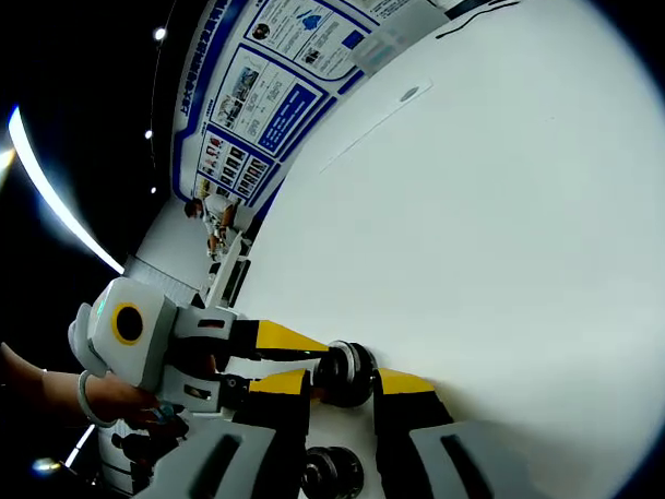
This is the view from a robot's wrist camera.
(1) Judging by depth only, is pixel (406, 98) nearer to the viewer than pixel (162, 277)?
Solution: Yep
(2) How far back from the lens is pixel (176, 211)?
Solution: 394 centimeters
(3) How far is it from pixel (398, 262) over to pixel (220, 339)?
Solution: 14 centimeters
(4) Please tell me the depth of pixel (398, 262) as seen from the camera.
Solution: 16 centimeters
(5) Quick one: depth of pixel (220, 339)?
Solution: 14 centimeters
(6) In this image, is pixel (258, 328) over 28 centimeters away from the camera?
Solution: Nope
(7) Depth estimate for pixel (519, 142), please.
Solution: 10 centimeters
